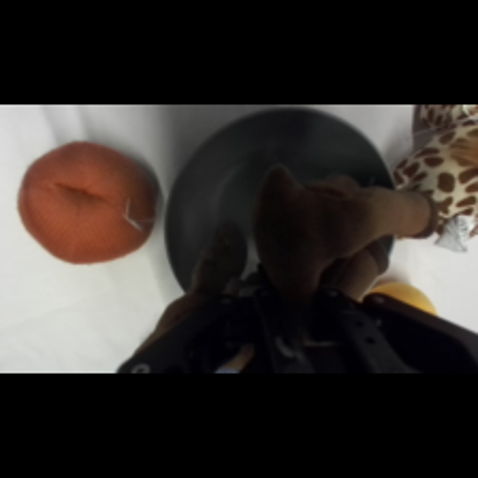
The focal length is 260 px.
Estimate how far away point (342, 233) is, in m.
0.120
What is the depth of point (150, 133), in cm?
21.5
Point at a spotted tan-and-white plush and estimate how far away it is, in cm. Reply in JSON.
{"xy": [447, 161], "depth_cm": 18.8}
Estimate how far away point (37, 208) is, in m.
0.166
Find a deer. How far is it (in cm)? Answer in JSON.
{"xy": [321, 229], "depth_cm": 12.0}
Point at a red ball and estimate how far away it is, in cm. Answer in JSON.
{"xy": [88, 201], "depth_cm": 16.6}
